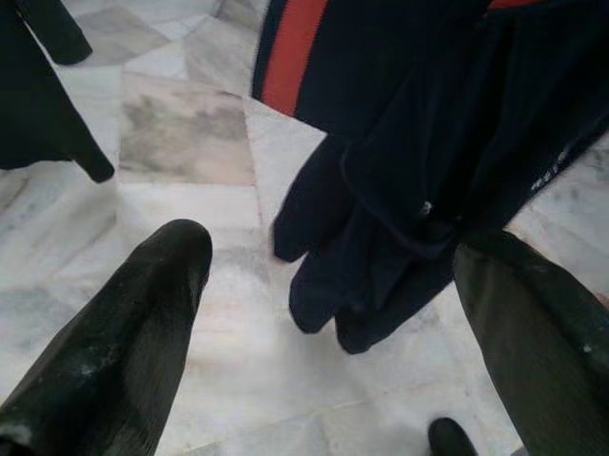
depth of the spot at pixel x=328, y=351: 69.6 cm.
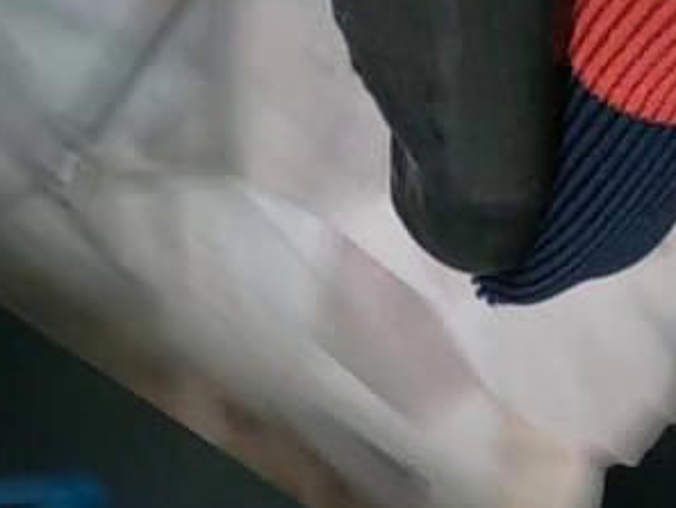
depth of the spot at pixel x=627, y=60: 6.0 cm.
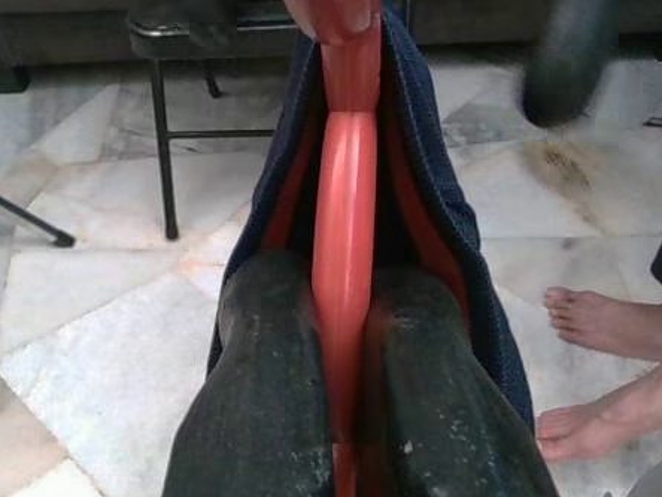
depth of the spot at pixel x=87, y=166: 113.1 cm.
